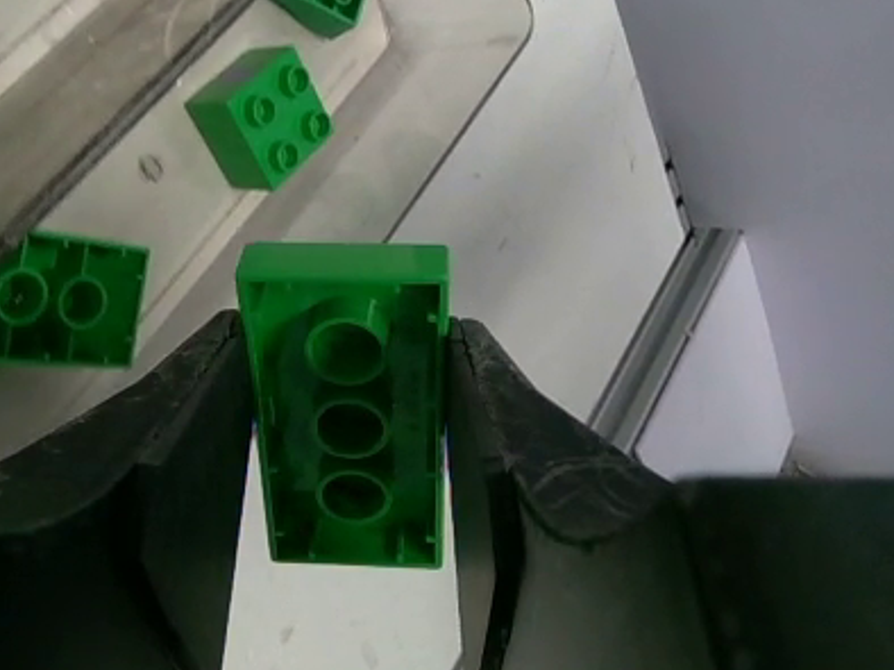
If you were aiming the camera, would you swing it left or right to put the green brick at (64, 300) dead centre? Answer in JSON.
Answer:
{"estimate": "left"}
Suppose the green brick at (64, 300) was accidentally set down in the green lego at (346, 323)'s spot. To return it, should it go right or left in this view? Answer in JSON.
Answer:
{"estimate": "left"}
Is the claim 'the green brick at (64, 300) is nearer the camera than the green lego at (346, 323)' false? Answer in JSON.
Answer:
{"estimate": "yes"}
